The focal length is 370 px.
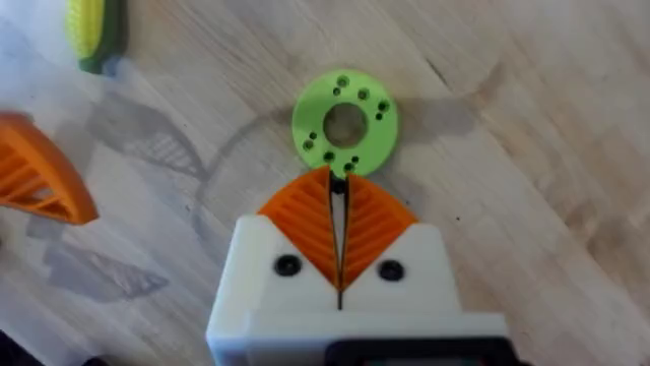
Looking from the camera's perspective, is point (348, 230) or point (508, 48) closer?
point (348, 230)

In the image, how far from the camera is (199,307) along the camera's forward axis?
34.7cm

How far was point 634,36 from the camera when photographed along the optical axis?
1.080 feet

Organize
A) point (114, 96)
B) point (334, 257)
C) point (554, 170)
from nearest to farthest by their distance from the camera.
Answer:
point (334, 257), point (114, 96), point (554, 170)

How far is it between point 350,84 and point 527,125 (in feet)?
0.552

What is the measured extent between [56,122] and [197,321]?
214mm

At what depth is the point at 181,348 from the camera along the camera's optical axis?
35.2 cm

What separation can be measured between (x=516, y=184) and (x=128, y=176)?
35.0 cm

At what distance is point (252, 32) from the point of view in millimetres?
311

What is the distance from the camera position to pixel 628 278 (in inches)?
14.47

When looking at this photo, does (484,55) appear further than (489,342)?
Yes

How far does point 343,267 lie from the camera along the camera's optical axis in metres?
0.148

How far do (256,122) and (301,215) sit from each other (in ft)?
0.578

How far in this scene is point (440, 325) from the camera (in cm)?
10.8

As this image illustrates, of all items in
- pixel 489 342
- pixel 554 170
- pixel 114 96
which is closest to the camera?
pixel 489 342

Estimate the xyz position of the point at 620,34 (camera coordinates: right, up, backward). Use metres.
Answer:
(0.256, 0.126, -0.328)

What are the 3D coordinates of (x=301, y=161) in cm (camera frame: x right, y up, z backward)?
(-2.5, 1.4, -33.1)

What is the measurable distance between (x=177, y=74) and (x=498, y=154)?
29.1 cm

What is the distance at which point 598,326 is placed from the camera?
374 millimetres

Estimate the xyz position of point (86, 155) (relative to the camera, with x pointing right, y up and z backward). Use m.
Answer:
(-0.209, 0.019, -0.321)

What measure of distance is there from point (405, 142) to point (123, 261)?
0.908 ft

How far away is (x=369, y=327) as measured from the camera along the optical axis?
4.13 inches

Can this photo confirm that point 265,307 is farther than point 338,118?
No
